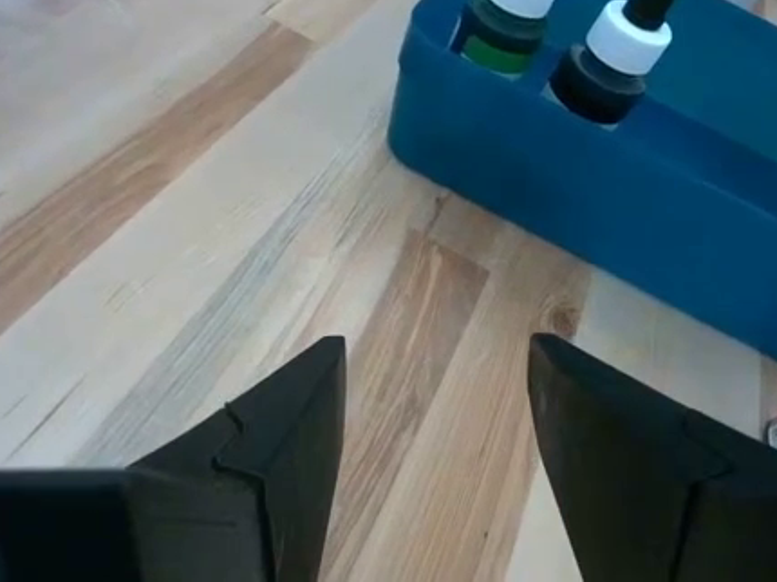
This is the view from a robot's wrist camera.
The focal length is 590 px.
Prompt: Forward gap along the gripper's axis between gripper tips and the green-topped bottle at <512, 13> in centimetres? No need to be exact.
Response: About 14 cm, forward only.

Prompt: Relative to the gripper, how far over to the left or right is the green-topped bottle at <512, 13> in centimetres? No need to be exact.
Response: Approximately 4 cm right.

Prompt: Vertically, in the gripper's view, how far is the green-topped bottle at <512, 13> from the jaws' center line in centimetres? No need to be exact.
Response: Should be 7 cm up.

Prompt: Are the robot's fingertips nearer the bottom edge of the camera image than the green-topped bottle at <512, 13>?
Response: Yes.

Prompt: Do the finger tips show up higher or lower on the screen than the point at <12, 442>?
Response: The finger tips are higher in the frame.

